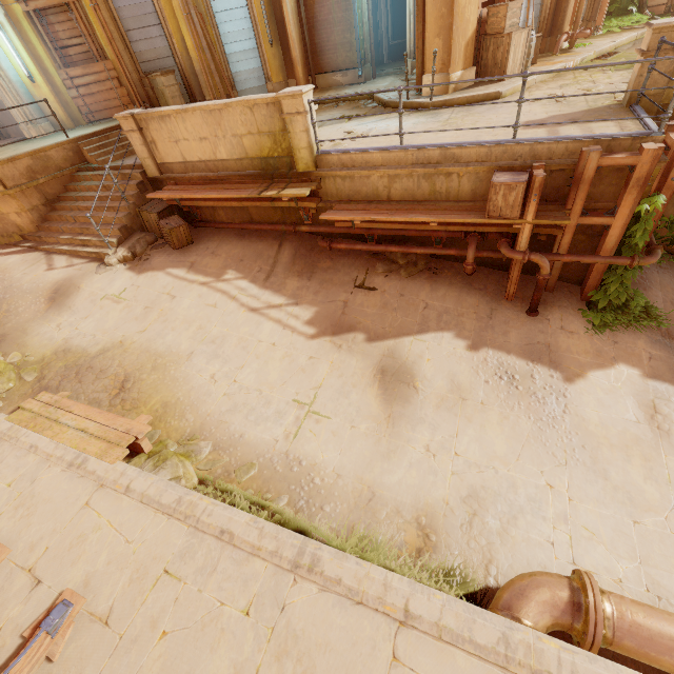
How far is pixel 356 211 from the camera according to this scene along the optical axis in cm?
742

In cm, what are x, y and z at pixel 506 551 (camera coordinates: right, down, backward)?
(226, 287, -451)

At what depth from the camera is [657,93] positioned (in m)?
6.15

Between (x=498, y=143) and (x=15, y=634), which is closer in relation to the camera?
(x=15, y=634)

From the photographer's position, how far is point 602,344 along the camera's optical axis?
257 inches

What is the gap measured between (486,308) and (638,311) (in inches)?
115

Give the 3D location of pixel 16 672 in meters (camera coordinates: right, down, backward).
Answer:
(-3.02, 3.16, -3.17)

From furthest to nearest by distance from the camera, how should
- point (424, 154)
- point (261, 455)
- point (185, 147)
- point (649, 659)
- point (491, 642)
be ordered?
point (185, 147), point (424, 154), point (261, 455), point (649, 659), point (491, 642)

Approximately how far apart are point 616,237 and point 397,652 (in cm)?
709

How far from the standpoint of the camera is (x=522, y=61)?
907 cm

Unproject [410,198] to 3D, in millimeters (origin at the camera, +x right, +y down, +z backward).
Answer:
(1564, -2960, -7203)

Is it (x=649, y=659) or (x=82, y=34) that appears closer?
(x=649, y=659)

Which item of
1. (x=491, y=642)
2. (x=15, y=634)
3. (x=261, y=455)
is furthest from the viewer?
(x=261, y=455)

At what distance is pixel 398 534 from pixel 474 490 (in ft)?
4.52

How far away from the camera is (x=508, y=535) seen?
4652 millimetres

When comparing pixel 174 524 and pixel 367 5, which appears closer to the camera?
pixel 174 524

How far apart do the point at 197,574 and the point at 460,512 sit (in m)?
3.52

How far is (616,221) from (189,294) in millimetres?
8758

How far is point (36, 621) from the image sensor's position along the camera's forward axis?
3.54m

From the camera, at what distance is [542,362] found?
21.0 ft

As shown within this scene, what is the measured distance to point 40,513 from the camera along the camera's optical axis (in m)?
4.46

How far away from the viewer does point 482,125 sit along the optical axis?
7.00 metres

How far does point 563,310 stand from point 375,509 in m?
5.58
